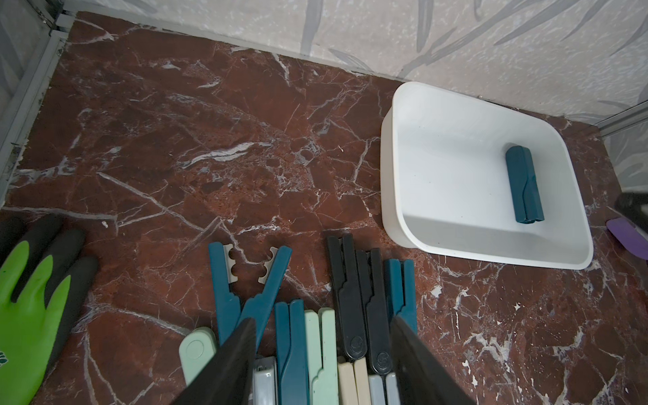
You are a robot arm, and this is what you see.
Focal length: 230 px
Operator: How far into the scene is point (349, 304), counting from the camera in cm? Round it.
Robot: 29 cm
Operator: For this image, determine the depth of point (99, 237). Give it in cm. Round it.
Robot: 26 cm
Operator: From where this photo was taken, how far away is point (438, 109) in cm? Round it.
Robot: 40 cm
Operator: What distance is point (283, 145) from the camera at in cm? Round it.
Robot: 35 cm
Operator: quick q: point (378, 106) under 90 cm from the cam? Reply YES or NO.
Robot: YES
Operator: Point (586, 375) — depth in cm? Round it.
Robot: 38 cm
